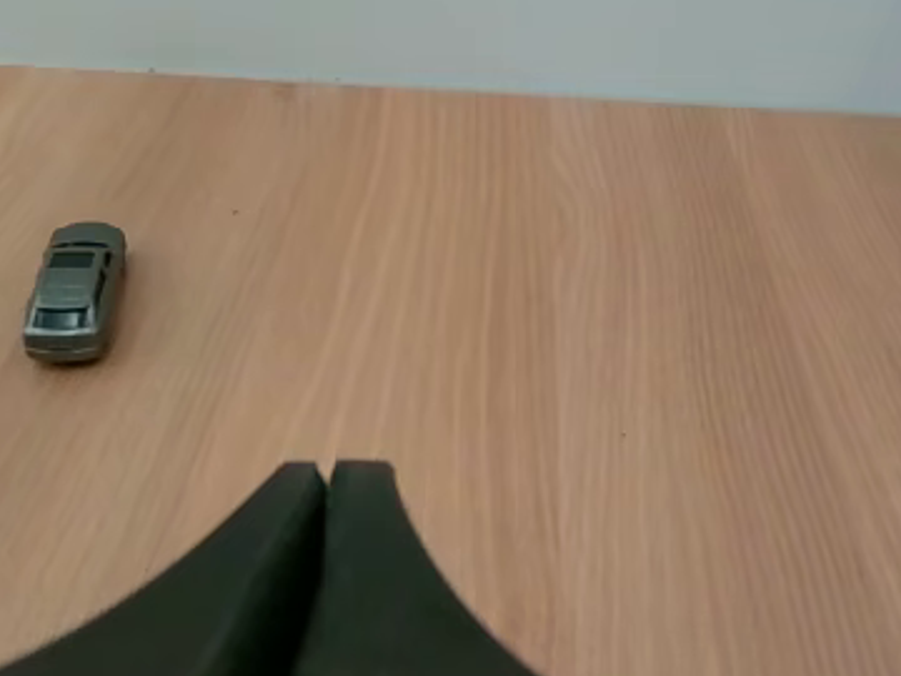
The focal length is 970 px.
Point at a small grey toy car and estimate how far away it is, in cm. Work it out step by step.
Location: (71, 309)
Edge pixels: (35, 285), (117, 300)
Span in the image = sqrt((117 - 35)^2 + (300 - 285)^2) = 83 px
True span: about 2.6 cm
Distance from the camera = focal length * true span / span in the image = 970 * 2.6 / 83 = 30.4 cm
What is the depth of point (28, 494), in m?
0.275
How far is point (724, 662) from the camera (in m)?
0.239
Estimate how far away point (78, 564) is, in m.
0.256
